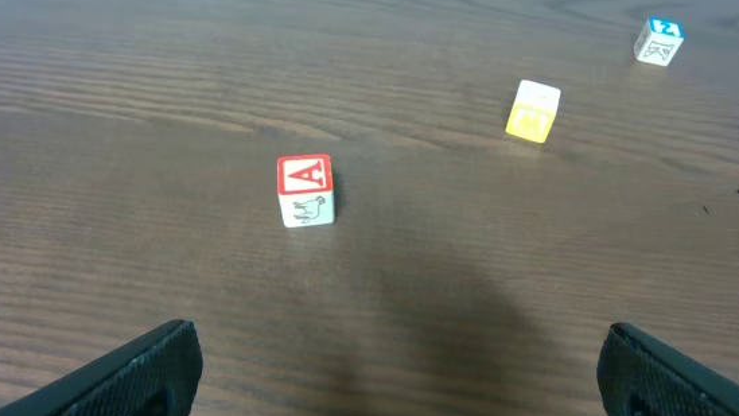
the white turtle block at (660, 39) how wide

0.035 meters

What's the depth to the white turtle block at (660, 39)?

0.398 meters

